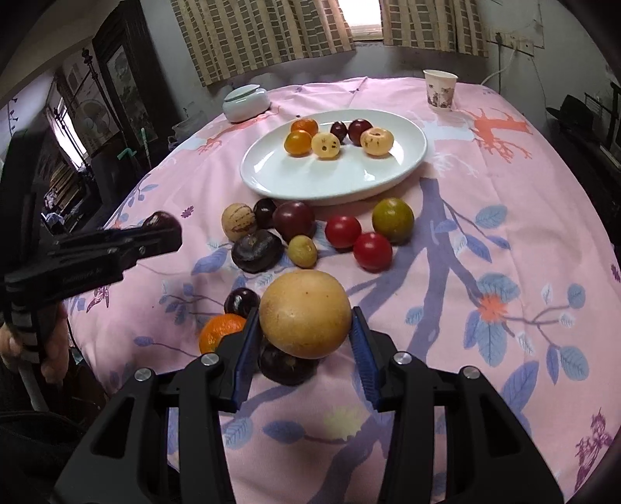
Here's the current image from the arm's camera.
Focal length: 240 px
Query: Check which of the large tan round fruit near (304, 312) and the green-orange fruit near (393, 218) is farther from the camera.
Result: The green-orange fruit is the farther one.
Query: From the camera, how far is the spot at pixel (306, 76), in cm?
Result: Looks like 101.9 centimeters.
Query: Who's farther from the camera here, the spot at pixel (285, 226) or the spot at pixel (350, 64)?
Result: Probably the spot at pixel (350, 64).
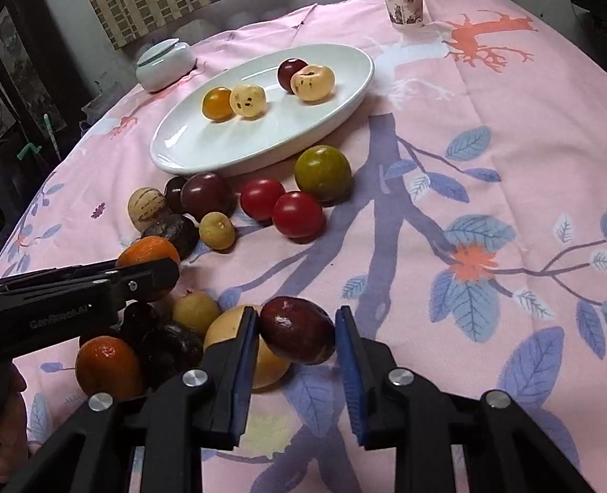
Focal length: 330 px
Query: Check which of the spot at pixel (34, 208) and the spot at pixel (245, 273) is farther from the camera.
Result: The spot at pixel (34, 208) is the farther one.
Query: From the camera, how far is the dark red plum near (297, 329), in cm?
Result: Looks like 11.5 centimeters.
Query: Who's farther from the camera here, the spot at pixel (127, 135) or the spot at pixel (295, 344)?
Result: Probably the spot at pixel (127, 135).
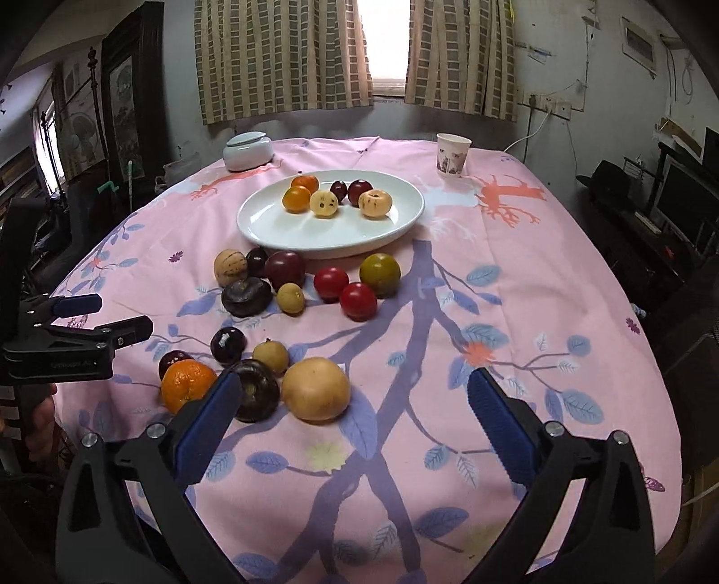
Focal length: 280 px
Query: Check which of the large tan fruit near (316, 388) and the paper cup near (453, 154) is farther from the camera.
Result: The paper cup is the farther one.
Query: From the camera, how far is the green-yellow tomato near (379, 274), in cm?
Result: Looks like 24.6 centimeters.
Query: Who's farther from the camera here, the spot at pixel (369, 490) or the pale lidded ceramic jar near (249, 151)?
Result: Probably the pale lidded ceramic jar near (249, 151).
